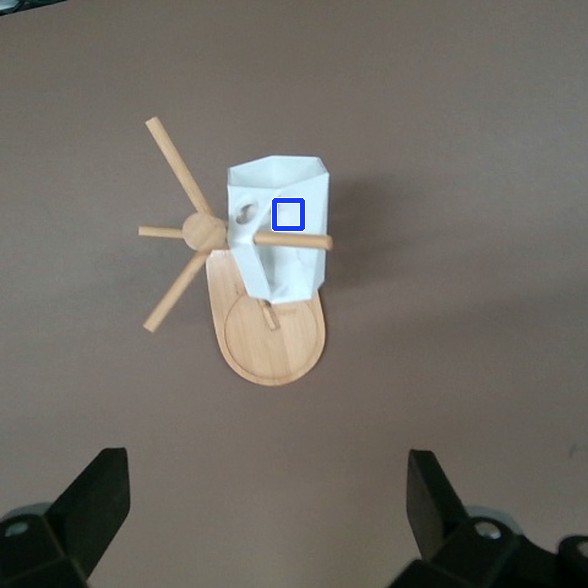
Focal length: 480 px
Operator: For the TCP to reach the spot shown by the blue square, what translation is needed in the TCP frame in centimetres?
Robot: right by 0.3 centimetres, then up by 10.6 centimetres, then forward by 18.3 centimetres
